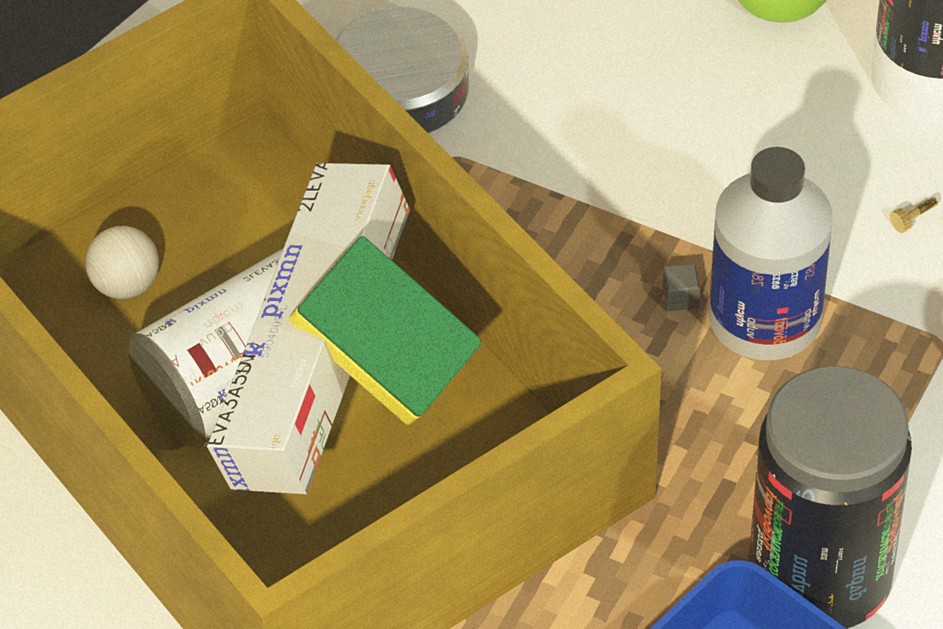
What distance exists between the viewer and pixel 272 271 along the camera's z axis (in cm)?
194.3

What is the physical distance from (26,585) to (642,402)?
357 mm

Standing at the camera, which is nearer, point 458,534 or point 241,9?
point 458,534

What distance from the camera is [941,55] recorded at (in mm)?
2057

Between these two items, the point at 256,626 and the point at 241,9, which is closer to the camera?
the point at 256,626

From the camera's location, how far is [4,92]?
3.02 metres

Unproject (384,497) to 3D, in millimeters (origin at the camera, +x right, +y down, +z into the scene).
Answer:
(-49, 103, 1934)

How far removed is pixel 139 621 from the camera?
1.89 m

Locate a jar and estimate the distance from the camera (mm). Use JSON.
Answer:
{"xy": [832, 490], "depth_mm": 1772}

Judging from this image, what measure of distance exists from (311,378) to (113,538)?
0.533 feet

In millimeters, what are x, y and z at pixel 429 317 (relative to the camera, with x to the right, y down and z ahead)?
(-23, 2, 1863)

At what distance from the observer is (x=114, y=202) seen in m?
2.07

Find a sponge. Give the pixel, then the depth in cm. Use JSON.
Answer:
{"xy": [386, 330], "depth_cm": 185.3}

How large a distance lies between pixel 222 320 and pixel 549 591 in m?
0.24

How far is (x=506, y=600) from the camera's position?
189.4cm

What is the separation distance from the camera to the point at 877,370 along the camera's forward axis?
6.523 feet

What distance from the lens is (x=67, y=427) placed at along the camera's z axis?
1877mm

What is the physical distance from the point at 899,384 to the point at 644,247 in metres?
0.18

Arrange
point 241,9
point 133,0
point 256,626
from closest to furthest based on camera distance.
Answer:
point 256,626, point 241,9, point 133,0
